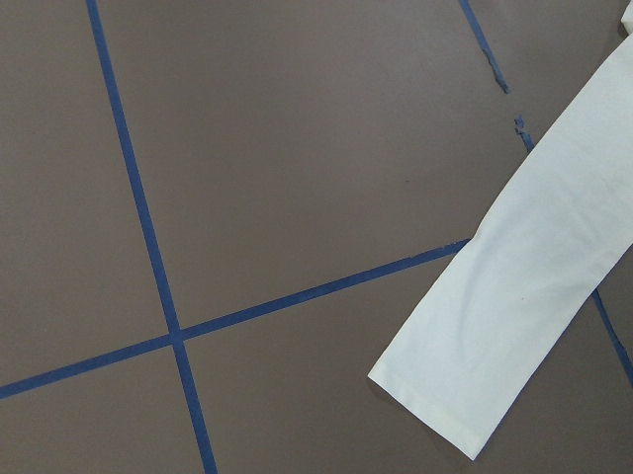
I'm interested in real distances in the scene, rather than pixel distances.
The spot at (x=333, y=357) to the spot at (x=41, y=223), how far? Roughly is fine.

Just about 30 cm.

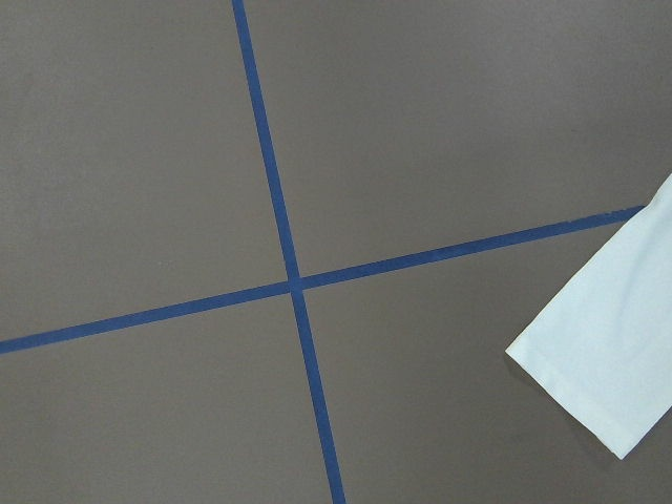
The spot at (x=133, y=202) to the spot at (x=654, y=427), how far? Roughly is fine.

Just about 46 cm.

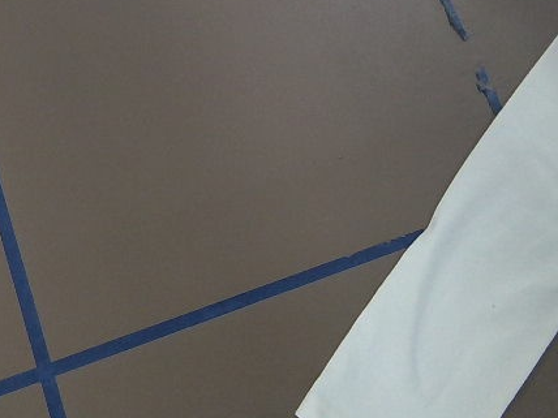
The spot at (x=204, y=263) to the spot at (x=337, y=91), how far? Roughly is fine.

Just about 18 cm.

